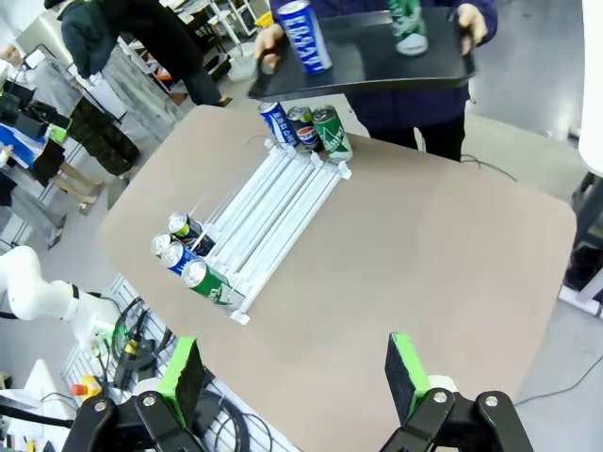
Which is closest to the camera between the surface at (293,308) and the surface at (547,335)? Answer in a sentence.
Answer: Between the surface at (293,308) and the surface at (547,335), the lens is nearest to the surface at (293,308).
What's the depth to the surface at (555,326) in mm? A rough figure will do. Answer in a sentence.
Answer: The surface at (555,326) lies at roughly 1144 mm from the camera.
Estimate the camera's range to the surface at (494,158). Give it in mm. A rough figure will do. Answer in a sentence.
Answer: The surface at (494,158) is at a depth of 1590 mm.
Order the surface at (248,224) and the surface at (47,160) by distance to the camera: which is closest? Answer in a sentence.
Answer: Between the surface at (248,224) and the surface at (47,160), the one closer to the camera is the surface at (248,224).
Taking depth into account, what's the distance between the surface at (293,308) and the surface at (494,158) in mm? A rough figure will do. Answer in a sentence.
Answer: Measured point to point, the surface at (293,308) and the surface at (494,158) are 1516 mm apart.
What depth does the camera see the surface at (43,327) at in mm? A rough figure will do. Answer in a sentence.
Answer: The camera's distance to the surface at (43,327) comes out to 2399 mm.
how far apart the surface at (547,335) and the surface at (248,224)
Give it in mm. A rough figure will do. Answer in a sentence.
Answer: distance from the surface at (547,335) to the surface at (248,224) is roughly 1303 mm
